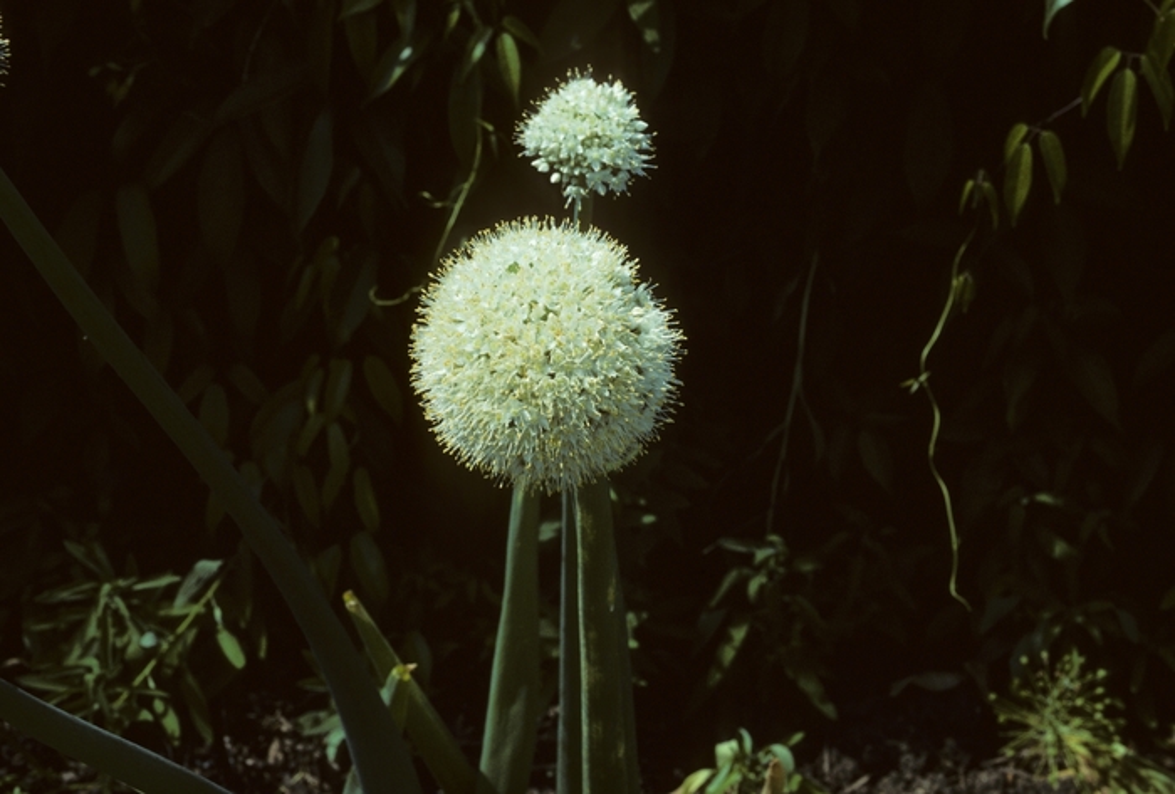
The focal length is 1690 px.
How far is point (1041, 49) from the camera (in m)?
0.737
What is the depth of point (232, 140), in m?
0.729
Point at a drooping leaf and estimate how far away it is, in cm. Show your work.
Pixel: (314, 168)
Endpoints: (299, 230), (328, 108)
Size in pixels = √((328 - 299)² + (230 - 108)²) = 125 px
Real size ≈ 5.3 cm
Depth = focal length × real size / size in pixels = 1690 × 5.3 / 125 = 71.7 cm
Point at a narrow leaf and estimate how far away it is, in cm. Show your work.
Pixel: (1122, 113)
Endpoints: (1118, 168), (1125, 69)
Size in pixels = √((1125 - 1118)² + (168 - 69)²) = 99 px
Real size ≈ 3.8 cm
Depth = focal length × real size / size in pixels = 1690 × 3.8 / 99 = 64.9 cm
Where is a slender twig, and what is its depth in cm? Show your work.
Pixel: (935, 413)
Endpoints: (959, 601), (972, 229)
Size in pixels = √((972 - 959)² + (601 - 229)²) = 372 px
Real size ≈ 15.8 cm
Depth = focal length × real size / size in pixels = 1690 × 15.8 / 372 = 71.8 cm
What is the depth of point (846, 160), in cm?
75.8
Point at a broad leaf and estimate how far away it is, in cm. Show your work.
Pixel: (1018, 180)
Endpoints: (1013, 225), (1024, 143)
Size in pixels = √((1024 - 1013)² + (225 - 143)²) = 83 px
Real size ≈ 3.4 cm
Depth = focal length × real size / size in pixels = 1690 × 3.4 / 83 = 69.2 cm
